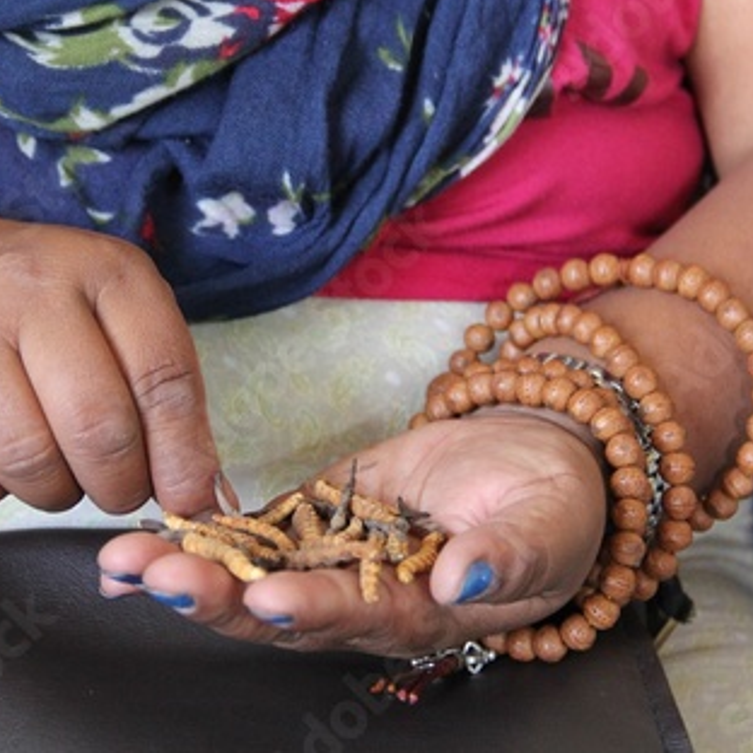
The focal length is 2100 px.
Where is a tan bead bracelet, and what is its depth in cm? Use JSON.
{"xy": [616, 423], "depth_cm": 64.0}
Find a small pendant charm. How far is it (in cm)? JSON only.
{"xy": [433, 672], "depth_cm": 62.2}
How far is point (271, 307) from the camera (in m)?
0.72
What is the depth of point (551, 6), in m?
0.71
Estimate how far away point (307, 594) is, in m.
0.54
